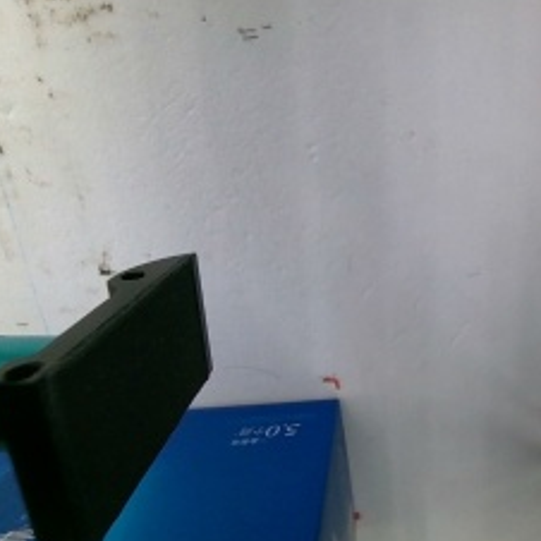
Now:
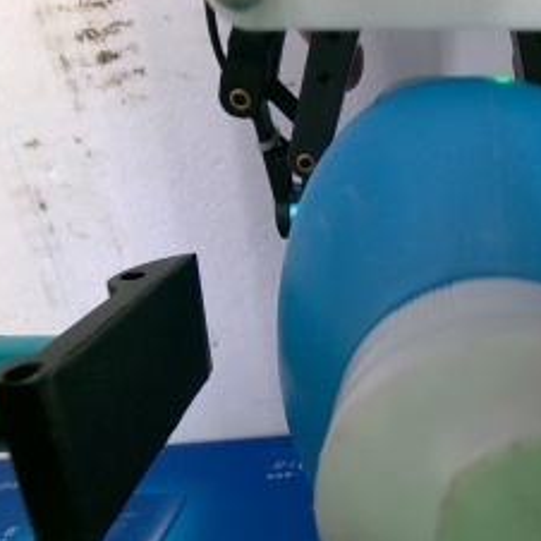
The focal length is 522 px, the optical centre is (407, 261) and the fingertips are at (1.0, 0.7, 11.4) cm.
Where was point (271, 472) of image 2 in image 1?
[236, 439]
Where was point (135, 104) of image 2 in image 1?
[102, 42]
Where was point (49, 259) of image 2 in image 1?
[5, 208]
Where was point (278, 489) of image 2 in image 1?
[243, 454]
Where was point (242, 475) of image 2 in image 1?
[205, 442]
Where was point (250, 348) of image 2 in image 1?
[219, 309]
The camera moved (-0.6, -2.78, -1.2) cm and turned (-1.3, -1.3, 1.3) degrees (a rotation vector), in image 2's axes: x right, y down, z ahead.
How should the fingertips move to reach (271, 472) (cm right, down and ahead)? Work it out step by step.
Match in image 1: (236, 439)
Lens distortion: small
Corrected for the turn = (236, 439) rotated by (1.3, 1.3, -1.3) degrees = (254, 428)
Parallax in y = 428 - 472 = -44 px
Pixels from centre = 428 - 261 = 167 px
Depth = (focal length * move down - pixels from centre * move ahead) / parallax = (522 * (-2.78) - 167 * (-1.2)) / (-44) = (-1451.16 - (-200.4)) / (-44) = -1250.76 / (-44) = 28.4 cm
Right of the camera = (x - centre x) * depth / focal length = (271 - 407) * 28.4 / 522 = -7.4 cm
Down from the camera = (y - centre y) * depth / focal length = (472 - 261) * 28.4 / 522 = 11.5 cm
From the fingertips = (right, down, depth) - fingertips = (-7.4, 11.5, 28.4) - (1.0, 0.7, 11.4) = (-8.4, 10.8, 17.0) cm
Would closing now pinch that exact spot? no
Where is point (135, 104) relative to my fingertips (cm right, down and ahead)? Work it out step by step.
Match in image 1: (102, 42)
Lens distortion: small
Corrected for the turn = (102, 42) rotated by (1.3, 1.3, -1.3) degrees = (110, 38)
Parallax in y = 38 - 104 = -66 px
Pixels from centre = 38 - 261 = -223 px
Depth = (focal length * move down - pixels from centre * move ahead) / parallax = (522 * (-2.78) - (-223) * (-1.2)) / (-66) = (-1451.16 - 267.6) / (-66) = -1718.76 / (-66) = 26.0 cm
Right of the camera ≈ -13.7 cm
Down from the camera ≈ -7.9 cm
From the fingertips = (right, down, depth) - fingertips = (-13.7, -7.9, 26.0) - (1.0, 0.7, 11.4) = (-14.7, -8.6, 14.6) cm
Would closing now pinch that exact spot? no
